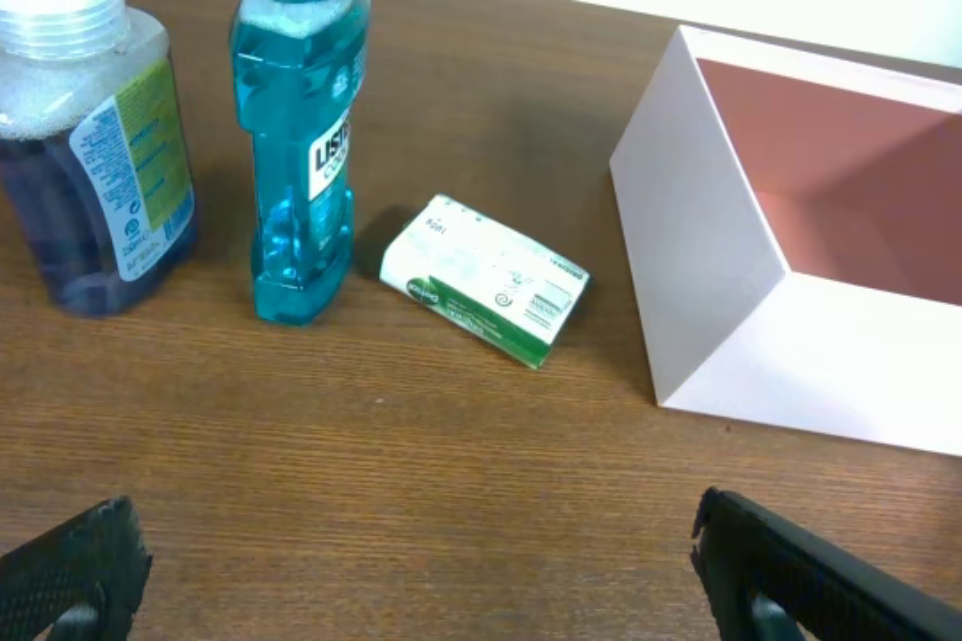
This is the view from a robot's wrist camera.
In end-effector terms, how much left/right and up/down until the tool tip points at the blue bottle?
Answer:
left 1.5 inches and up 2.9 inches
